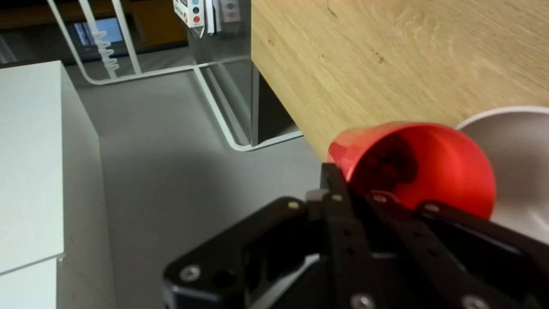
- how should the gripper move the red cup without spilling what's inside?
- keep it level, then tilt slowly to pour
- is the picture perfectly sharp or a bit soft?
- a bit soft
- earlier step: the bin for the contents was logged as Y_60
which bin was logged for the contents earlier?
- the bin logged earlier was Y_60.
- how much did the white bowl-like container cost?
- can't tell from a photo
- Find the distance between the point at (252, 39) and the camera. Use centimeters.
- Approximately 74.2 centimetres
